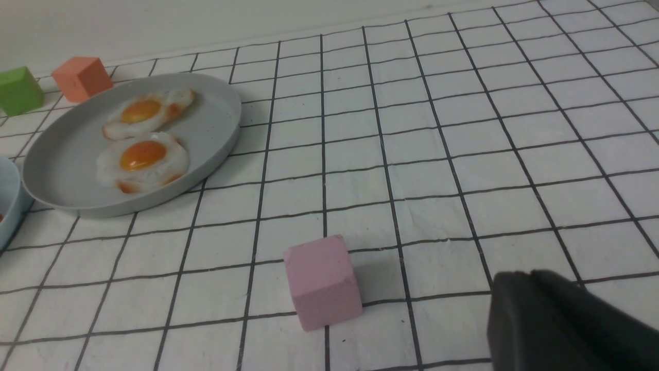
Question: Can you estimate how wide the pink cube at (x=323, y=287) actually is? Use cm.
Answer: about 3.4 centimeters

